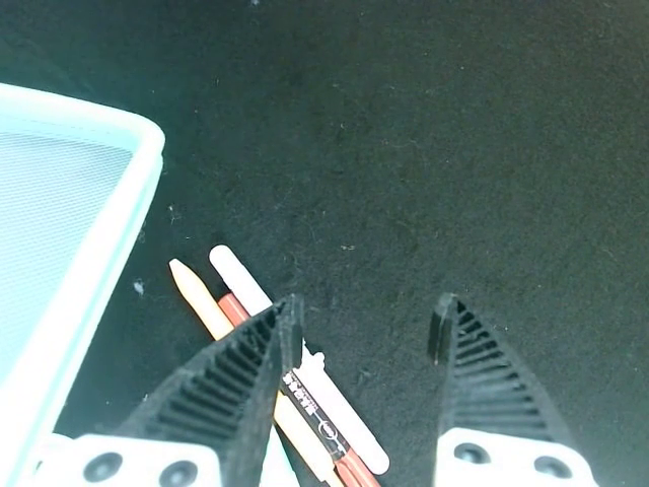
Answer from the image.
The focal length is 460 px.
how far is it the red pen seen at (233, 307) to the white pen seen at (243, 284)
1.3 centimeters.
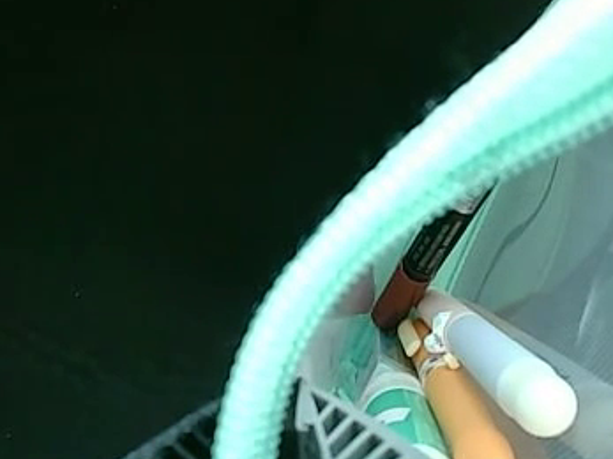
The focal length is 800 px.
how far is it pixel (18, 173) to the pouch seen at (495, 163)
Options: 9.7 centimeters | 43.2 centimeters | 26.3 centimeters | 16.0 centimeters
16.0 centimeters
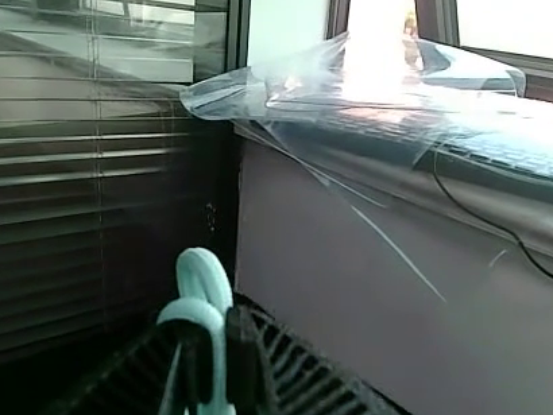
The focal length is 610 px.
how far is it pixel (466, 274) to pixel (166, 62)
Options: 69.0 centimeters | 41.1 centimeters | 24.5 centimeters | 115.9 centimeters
41.1 centimeters
